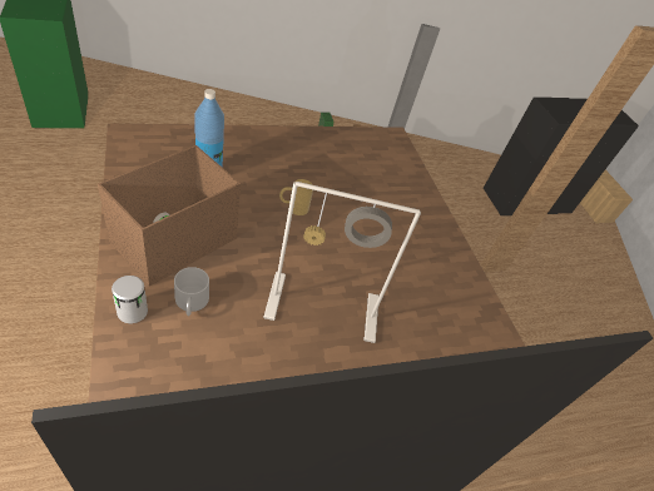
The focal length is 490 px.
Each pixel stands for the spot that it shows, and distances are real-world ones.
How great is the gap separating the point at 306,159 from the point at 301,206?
0.303 metres

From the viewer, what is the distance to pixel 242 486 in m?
1.174

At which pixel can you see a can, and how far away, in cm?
(129, 298), 116.0 cm

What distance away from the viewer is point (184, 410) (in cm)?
79.4

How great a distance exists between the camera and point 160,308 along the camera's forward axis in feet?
4.204

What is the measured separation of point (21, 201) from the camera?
2534 mm

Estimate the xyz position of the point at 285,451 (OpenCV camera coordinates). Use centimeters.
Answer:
(-9.1, 44.5, 105.6)

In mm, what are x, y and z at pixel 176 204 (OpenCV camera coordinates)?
(-461, -124, 1499)

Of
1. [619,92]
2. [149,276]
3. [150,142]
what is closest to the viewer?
[149,276]

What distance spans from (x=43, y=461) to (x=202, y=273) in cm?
108.0

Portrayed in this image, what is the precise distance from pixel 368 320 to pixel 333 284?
0.502ft

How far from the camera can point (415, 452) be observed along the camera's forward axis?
130.0 centimetres

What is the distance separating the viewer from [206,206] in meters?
1.286

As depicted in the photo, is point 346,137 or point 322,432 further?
point 346,137

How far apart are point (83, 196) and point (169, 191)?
4.831ft

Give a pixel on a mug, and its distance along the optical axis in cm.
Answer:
(301, 198), 156.1 cm

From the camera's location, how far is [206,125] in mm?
1479

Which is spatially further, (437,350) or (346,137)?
(346,137)

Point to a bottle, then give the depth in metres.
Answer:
[211,127], 1.483 metres

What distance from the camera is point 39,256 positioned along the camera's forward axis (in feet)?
7.637
